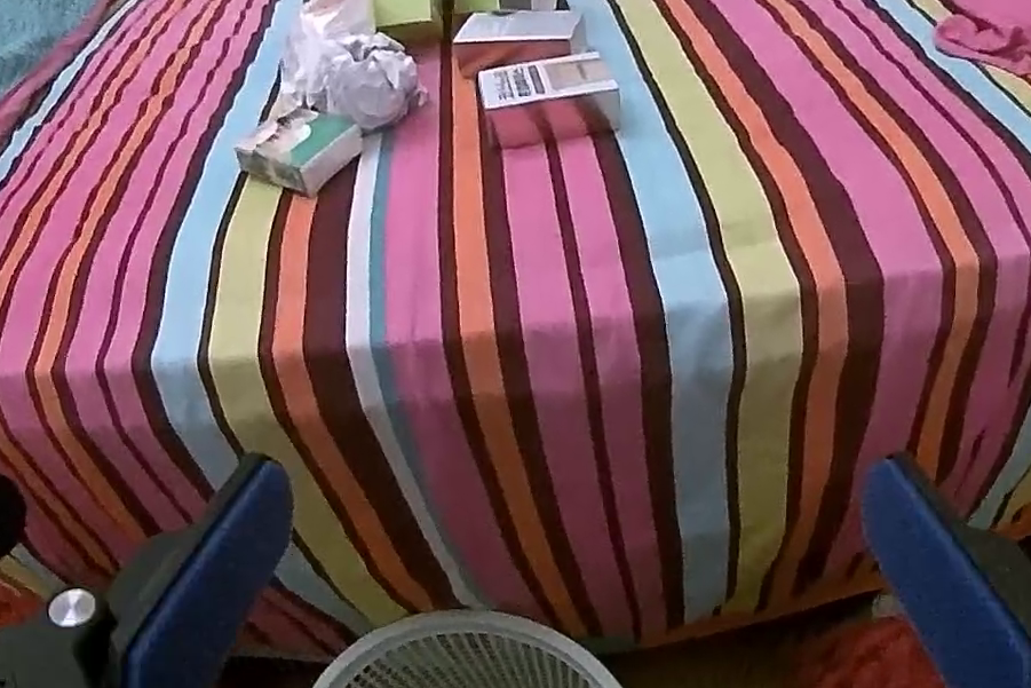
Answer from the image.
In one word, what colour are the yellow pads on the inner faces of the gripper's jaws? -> Blue
Between the silver box located at (550, 93) and the object located at (369, 81), how far is it in cm? -> 11.2cm.
What is the real-world size of the silver box located at (550, 93) at its longest in cm? -> 7.8cm.
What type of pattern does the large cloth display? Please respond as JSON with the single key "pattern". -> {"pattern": "stripes"}
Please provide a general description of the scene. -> The view looks over a bed-like surface draped with a multicoloured cloth. Several small boxes and a crumpled whitish item rest towards the far side of it. The two jaws of a gripper extend into the lower part of the view, with a pale, round, perforated object between them at the bottom edge.
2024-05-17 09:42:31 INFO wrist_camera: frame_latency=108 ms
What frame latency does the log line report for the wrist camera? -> 108 ms
